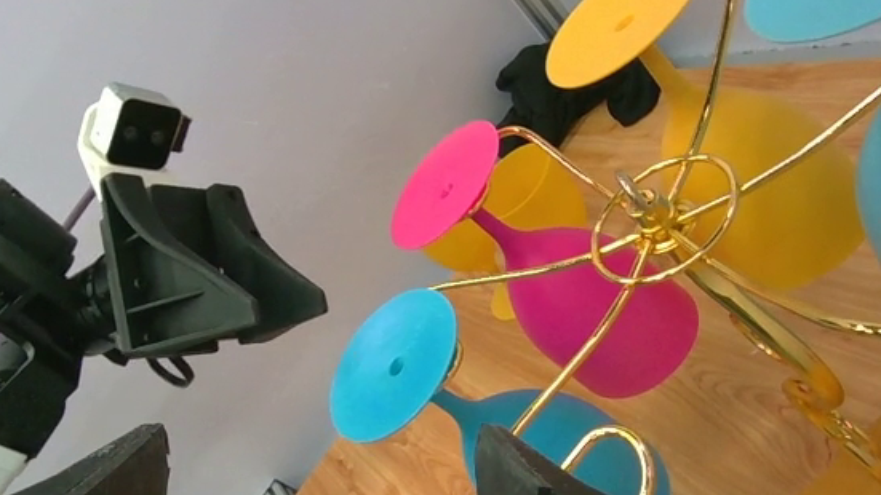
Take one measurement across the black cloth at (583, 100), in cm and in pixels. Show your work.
Actual span ≈ 19.0 cm
Opposite edges: (495, 83), (648, 113)
Span in pixels = √((648 − 495)² + (113 − 83)²) = 156 px
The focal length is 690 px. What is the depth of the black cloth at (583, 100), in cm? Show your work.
Depth = focal length × actual span / span in pixels = 690 × 19.0 / 156 = 84.0 cm
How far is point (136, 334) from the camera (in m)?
0.363
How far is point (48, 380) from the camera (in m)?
0.444
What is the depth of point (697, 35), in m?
0.780
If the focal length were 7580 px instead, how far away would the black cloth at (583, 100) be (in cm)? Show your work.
Depth = focal length × actual span / span in pixels = 7580 × 19.0 / 156 = 923.2 cm
